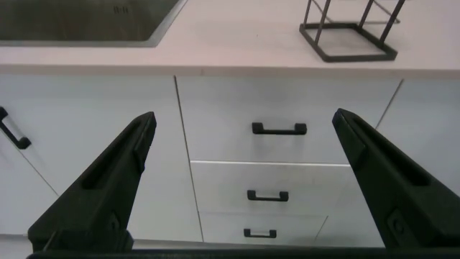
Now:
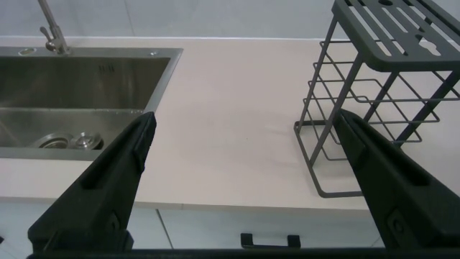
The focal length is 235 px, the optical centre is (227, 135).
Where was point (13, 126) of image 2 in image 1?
hidden
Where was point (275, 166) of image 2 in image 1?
[283, 44]
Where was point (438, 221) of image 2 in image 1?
on the gripper
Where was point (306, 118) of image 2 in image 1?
[308, 23]
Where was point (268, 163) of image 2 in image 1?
[277, 42]
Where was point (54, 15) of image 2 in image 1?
out of view
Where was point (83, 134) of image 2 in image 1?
hidden
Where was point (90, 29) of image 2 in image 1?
out of view
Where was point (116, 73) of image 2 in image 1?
[129, 14]
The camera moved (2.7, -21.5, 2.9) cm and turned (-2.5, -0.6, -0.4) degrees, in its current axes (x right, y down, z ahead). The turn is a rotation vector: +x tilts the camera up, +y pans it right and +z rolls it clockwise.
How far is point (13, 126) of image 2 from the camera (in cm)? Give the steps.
Same point in image 1: hidden, so can't triangulate
Depth by eye ≈ 64.4 cm
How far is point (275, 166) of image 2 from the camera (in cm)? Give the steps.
Same point in image 1: (283, 44)
Lens distortion: small
Without the rotation = (283, 44) rotated by (2.5, 0.6, 0.4) degrees = (287, 32)
Parallax in y = 32 − 166 = -134 px
Pixels from centre = 32 − 135 = -103 px
Depth = (focal length × move down − pixels from centre × move ahead) ÷ parallax = (235 × (-21.5) − (-103) × 2.9) ÷ (-134) = (-5052.5 − (-298.7)) ÷ (-134) = -4753.8 ÷ (-134) = 35.5 cm
